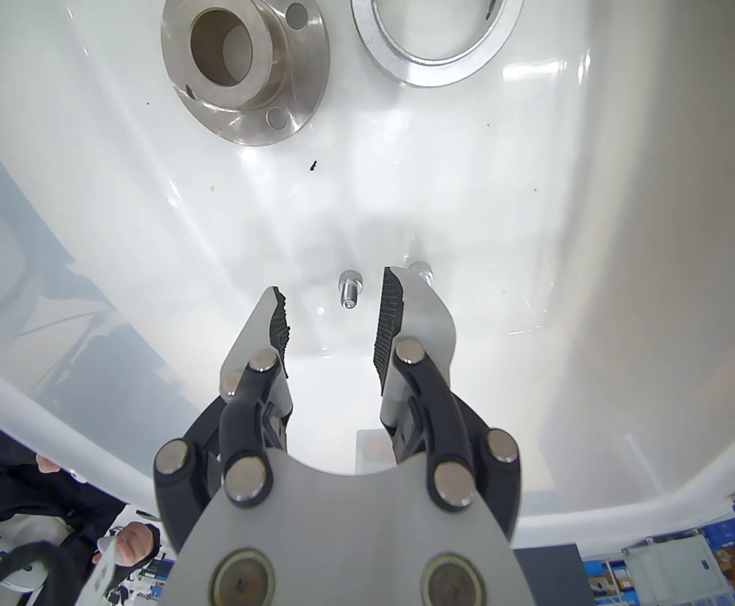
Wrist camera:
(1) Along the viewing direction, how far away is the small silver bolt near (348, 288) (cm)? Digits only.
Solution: 14.0
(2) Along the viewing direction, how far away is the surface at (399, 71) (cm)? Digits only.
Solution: 8.4
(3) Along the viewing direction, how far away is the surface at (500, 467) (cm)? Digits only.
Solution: 6.3
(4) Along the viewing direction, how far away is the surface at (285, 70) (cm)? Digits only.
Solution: 8.4
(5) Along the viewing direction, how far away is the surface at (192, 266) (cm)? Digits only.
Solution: 15.1
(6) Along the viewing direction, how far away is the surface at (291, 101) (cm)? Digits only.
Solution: 9.3
